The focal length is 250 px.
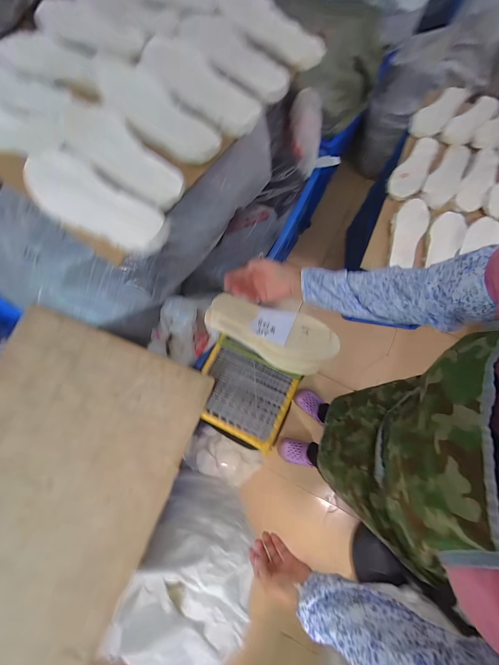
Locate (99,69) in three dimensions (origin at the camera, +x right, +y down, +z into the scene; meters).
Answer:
(-0.255, -0.448, 0.428)

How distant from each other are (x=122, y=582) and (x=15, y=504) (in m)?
0.312

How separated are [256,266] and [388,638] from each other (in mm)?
535

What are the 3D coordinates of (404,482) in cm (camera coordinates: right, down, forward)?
(17.6, 17.1, 28.6)

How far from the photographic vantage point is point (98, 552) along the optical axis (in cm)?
59.7

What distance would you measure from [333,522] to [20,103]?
1.535 metres

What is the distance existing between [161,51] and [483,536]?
30.09 inches

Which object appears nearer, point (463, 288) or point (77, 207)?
point (463, 288)

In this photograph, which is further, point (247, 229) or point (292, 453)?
point (292, 453)

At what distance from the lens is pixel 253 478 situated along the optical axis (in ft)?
3.594

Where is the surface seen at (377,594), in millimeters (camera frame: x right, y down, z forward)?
(174, 359, 343)

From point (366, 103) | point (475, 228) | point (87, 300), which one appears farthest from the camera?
point (366, 103)

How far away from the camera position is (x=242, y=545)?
2.487 ft

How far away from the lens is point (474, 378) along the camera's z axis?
228 mm

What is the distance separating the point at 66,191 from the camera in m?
0.395

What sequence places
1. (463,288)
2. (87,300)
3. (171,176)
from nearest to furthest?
1. (463,288)
2. (171,176)
3. (87,300)

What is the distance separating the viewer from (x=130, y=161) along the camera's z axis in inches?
15.68

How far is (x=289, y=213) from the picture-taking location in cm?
96.7

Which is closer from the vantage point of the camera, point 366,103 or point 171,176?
point 171,176

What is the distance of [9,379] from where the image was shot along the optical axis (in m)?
0.587

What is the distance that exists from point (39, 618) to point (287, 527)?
2.623 feet

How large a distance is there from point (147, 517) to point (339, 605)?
461mm

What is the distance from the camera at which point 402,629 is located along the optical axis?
0.984ft
